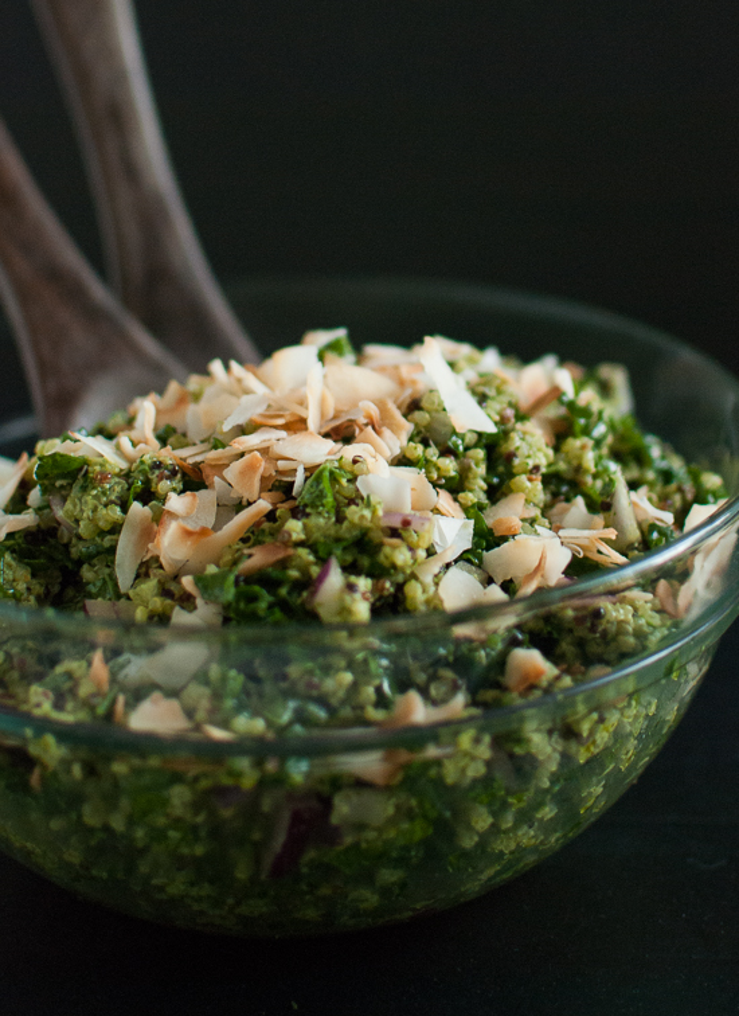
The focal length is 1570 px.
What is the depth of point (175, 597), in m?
0.333
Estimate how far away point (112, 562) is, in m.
0.347
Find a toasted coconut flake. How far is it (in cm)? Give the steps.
Position in the image: (453, 391)
Endpoints: (423, 340), (481, 433)
Span in the image = sqrt((481 - 423)^2 + (433 - 340)^2) = 110 px
Real span: about 2.6 cm
Distance from the camera = focal length * real span / span in the image = 1570 * 2.6 / 110 = 37.1 cm
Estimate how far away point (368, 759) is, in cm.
30.5
